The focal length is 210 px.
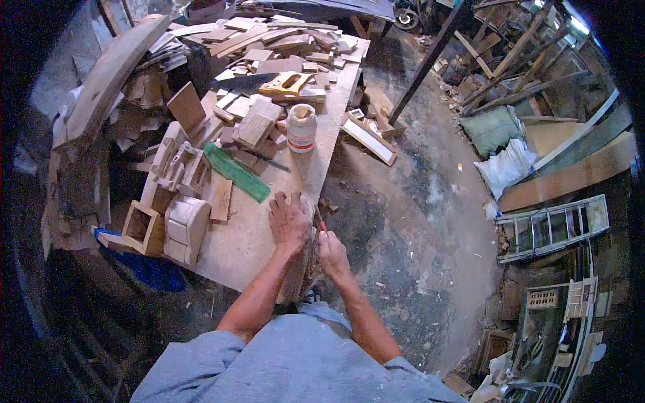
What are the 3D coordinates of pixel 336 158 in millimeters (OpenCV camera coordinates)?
(70, -379, 1548)

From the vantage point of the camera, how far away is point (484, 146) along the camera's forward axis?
161.3 cm

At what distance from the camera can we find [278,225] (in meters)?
0.46

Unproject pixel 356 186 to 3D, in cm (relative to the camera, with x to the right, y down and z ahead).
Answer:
(21.9, -16.4, 156.0)

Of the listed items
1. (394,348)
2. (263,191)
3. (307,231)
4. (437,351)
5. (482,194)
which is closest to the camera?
(394,348)

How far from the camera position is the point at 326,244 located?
1.486 feet

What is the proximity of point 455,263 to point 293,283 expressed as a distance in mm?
1549

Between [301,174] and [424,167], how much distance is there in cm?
150.2

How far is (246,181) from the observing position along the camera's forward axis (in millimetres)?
510

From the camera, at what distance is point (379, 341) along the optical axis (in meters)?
0.34

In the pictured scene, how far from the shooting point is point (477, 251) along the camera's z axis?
1.48m

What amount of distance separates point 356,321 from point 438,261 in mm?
1361

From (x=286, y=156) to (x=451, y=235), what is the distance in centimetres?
157.5

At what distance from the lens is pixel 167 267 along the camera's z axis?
15.50 inches

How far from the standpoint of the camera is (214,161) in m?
0.50

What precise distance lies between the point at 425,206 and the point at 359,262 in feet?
2.43

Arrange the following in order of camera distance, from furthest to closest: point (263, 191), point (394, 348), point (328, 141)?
point (328, 141), point (263, 191), point (394, 348)

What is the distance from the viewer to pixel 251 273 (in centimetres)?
46.2

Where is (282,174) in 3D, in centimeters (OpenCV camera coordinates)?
(-11.9, -8.8, 53.4)

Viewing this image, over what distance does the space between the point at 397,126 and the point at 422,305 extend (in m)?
1.52

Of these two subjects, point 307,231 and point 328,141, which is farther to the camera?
point 328,141

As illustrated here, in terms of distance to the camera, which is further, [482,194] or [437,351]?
[482,194]

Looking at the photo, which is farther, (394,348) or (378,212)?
(378,212)
